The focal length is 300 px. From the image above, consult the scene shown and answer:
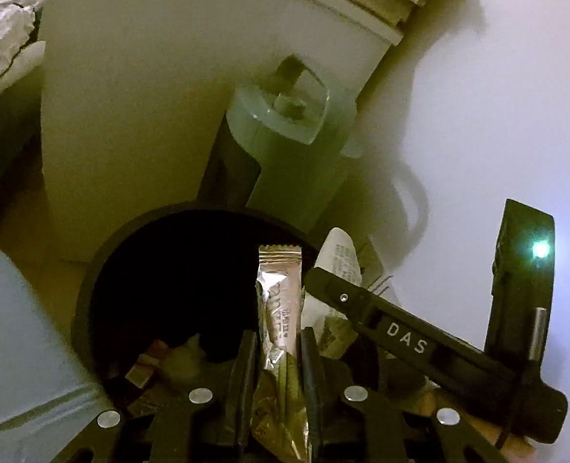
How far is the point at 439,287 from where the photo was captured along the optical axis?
35.1 centimetres

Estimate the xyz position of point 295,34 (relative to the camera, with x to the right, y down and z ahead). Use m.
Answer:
(0.018, -0.316, 0.405)

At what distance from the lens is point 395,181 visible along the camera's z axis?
0.454 metres

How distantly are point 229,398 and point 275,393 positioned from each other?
2.9 centimetres

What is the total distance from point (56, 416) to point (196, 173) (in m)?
0.519

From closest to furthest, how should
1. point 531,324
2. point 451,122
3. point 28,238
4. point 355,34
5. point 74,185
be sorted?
point 531,324 → point 451,122 → point 355,34 → point 74,185 → point 28,238

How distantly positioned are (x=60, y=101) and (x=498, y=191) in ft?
2.178

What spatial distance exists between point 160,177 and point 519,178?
23.00 inches

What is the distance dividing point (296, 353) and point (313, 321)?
0.259ft

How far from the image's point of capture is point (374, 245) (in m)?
0.471

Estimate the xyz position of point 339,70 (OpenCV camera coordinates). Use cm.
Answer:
(9.5, -28.4, 46.9)

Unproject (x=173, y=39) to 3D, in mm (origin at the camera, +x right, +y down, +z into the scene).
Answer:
(-163, -296, 366)

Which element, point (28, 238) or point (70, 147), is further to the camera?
point (28, 238)

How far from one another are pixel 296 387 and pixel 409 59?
1.822 feet

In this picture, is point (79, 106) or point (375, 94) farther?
point (375, 94)

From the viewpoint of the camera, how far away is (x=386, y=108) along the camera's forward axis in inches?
19.34

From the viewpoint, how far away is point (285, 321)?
11.7 centimetres

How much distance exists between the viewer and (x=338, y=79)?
1.583 feet

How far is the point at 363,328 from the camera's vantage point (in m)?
0.129

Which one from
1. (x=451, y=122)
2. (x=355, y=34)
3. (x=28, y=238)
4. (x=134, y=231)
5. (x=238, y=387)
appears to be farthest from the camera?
(x=28, y=238)

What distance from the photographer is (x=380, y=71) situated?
51.3 cm

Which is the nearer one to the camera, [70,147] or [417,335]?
[417,335]

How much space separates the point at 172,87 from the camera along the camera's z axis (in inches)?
16.66
